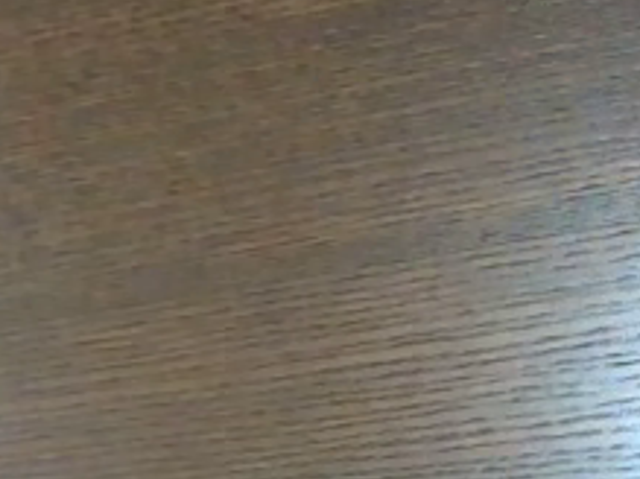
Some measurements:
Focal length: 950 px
Relative to the camera, the surface at 439,238 sits at a depth of 171 mm.
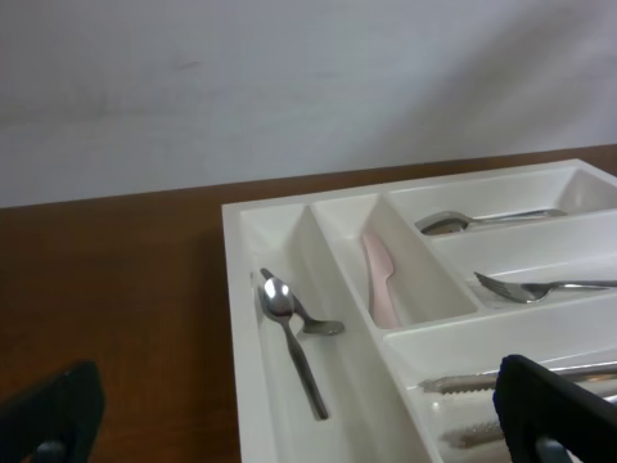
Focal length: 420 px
Relative to the camera, the surface at 116,30 sits at a depth of 504 mm.
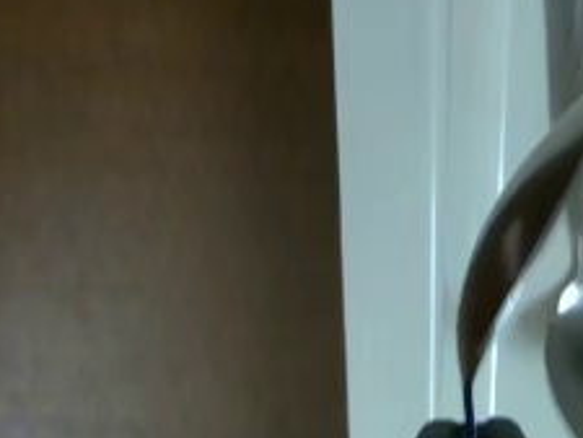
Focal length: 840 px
Relative to the camera, the surface at 141,76 sits at a depth of 201 mm.
